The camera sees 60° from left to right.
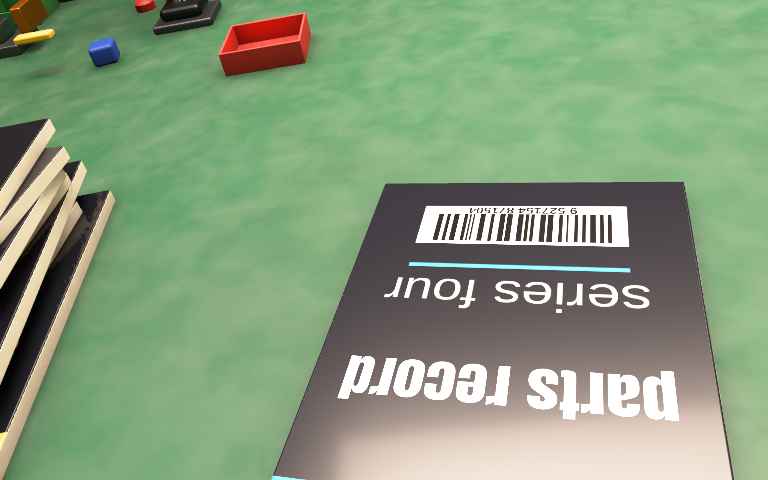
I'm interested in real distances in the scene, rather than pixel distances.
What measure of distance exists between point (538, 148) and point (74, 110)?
54.6 cm

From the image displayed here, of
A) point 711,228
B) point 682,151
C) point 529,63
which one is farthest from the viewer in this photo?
point 529,63

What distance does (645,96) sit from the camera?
58.8 centimetres

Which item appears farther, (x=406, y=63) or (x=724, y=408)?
(x=406, y=63)

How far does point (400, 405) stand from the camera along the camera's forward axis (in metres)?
0.365

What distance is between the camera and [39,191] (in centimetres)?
50.4

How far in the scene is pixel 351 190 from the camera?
1.821ft

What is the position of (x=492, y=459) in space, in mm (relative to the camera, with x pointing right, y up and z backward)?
(54, -109, -330)

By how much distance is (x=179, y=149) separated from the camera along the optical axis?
26.08 inches

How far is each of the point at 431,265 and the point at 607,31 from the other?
399 millimetres

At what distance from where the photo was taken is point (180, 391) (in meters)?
0.417

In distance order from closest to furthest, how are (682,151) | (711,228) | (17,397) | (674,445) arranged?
(674,445), (17,397), (711,228), (682,151)

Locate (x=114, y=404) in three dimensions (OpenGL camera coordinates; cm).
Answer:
(-16.9, -10.3, -41.9)

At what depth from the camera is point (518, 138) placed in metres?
0.572

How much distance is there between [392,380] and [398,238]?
12.6 cm

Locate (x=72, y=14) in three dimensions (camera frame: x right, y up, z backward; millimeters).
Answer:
(-504, 365, -1078)

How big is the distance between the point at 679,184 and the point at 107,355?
413 mm

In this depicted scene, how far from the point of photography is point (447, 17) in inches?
31.53

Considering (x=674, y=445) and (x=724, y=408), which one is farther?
(x=724, y=408)

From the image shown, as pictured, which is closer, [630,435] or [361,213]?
[630,435]

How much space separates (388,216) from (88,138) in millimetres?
400

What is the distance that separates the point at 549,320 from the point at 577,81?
1.047 feet

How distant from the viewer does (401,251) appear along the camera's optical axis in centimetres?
46.4
